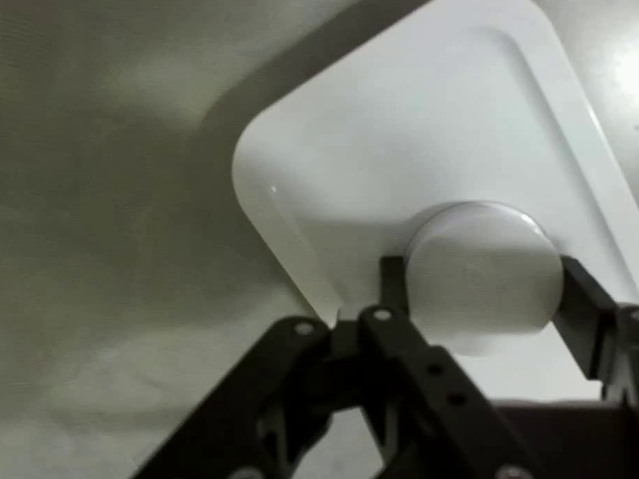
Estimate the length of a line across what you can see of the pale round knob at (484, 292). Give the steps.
Physical size ≈ 4.9 cm
Edge pixels: (477, 201), (489, 347)
Apparent size = sqrt((489 - 477)^2 + (347 - 201)^2) = 146 px
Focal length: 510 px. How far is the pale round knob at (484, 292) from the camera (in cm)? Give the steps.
Depth = focal length * physical size / apparent size = 510 * 4.9 / 146 = 17.1 cm
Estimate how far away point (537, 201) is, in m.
0.16
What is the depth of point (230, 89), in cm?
17.4
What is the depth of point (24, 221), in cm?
19.0
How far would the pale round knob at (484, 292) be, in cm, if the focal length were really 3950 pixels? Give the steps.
Depth = focal length * physical size / apparent size = 3950 * 4.9 / 146 = 132.6 cm
